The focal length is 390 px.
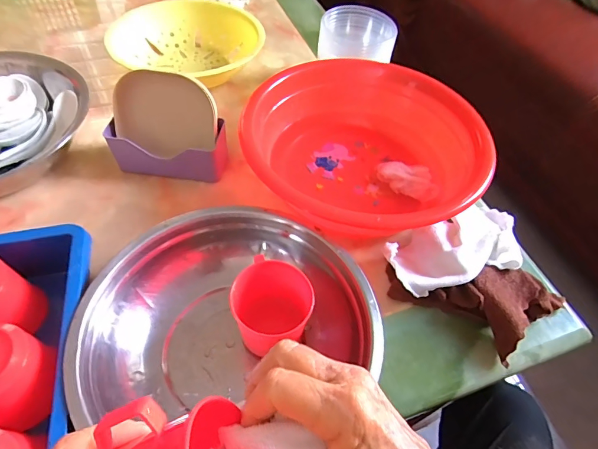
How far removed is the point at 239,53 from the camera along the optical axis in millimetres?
707

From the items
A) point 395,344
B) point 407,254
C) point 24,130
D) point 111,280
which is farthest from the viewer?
point 24,130

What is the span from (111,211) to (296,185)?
0.241m

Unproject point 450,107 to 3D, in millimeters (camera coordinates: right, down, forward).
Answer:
(208, -161, 533)

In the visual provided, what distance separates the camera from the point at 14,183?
0.471 meters

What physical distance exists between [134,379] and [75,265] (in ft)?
0.396

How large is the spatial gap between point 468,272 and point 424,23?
1.166m

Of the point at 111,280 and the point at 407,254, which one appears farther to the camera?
the point at 407,254

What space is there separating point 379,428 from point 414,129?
47.5cm

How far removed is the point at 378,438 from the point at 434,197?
1.256 ft

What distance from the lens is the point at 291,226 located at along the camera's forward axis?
0.413m

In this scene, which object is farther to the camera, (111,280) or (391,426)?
(111,280)

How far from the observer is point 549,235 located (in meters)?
1.026

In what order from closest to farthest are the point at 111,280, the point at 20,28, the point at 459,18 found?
the point at 111,280
the point at 20,28
the point at 459,18

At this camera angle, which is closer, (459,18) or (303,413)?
(303,413)

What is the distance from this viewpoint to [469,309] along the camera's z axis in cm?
42.1

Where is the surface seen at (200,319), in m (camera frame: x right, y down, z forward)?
(-0.103, 0.099, 0.408)

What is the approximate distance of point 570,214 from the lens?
35.68 inches

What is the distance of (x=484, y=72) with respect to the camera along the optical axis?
1.113 metres

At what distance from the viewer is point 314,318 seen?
1.332 feet

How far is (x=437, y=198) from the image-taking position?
1.646 ft

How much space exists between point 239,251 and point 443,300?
0.760 feet

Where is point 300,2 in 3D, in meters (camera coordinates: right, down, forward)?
(0.004, -0.494, 0.866)
